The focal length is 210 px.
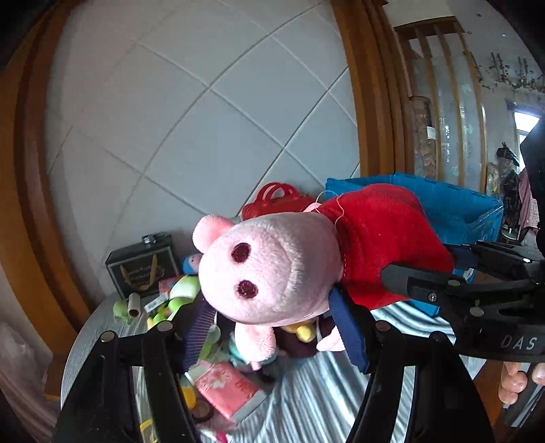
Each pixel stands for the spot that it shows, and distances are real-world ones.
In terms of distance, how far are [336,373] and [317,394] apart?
6.3cm

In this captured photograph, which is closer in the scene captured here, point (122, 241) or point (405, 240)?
point (405, 240)

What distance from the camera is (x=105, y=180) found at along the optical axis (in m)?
0.579

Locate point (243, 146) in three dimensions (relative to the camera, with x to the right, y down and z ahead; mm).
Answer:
(-111, -336, 784)

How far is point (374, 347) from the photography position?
62 millimetres

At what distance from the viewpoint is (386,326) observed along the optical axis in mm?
69

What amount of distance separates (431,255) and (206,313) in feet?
0.443

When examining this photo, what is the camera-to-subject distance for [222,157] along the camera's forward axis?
76.2 centimetres

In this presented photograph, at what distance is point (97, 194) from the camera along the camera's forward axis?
57.5 centimetres

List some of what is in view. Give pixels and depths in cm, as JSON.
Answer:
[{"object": "black box", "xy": [143, 269], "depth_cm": 62.4}, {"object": "pink tissue pack", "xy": [228, 385], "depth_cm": 31.0}, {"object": "red dress", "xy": [386, 238], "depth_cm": 10.8}]

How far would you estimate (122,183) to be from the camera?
0.615m

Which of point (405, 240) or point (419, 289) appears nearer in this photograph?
point (419, 289)

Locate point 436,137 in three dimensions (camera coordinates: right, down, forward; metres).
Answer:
(1.271, -0.717, 1.106)

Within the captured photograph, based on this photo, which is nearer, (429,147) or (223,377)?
(223,377)

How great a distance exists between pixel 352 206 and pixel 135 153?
30.74 inches

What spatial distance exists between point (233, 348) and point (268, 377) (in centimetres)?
9.7

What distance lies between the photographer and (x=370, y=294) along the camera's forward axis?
0.363ft

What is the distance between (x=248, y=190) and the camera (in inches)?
33.42
